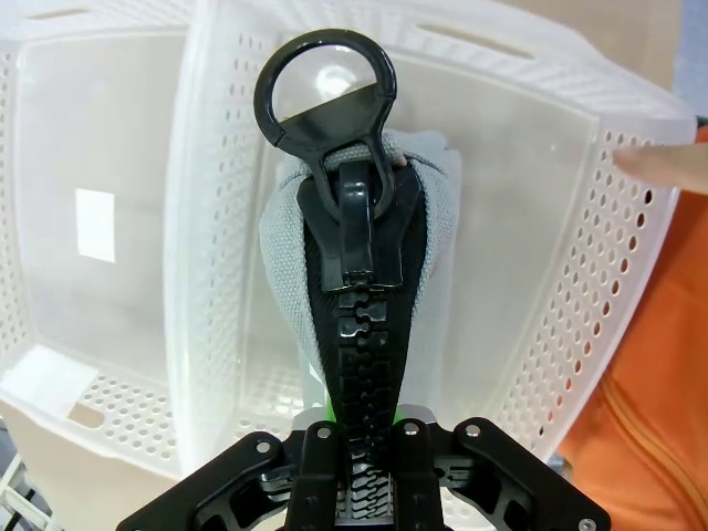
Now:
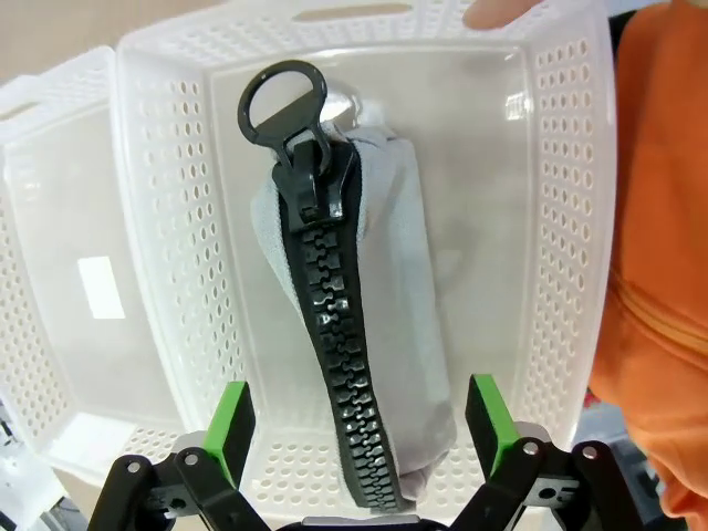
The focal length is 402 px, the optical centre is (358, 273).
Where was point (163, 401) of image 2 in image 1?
[134, 354]
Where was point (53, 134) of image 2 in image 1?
[84, 46]
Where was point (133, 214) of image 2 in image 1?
[181, 174]
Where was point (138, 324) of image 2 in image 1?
[128, 273]
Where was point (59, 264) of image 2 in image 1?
[53, 188]
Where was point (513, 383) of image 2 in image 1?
[486, 411]
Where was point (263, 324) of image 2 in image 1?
[266, 305]
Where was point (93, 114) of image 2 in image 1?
[138, 37]
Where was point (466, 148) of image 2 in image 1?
[515, 193]
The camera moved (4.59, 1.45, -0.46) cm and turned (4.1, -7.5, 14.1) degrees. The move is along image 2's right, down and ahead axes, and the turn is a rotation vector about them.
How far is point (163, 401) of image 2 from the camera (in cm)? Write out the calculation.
In image 1: (134, 354)
Lens distortion: too large to triangulate
Estimated depth ≈ 29.3 cm
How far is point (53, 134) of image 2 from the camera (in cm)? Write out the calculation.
In image 1: (84, 46)
Lens distortion: too large to triangulate
Estimated depth ≈ 22.6 cm
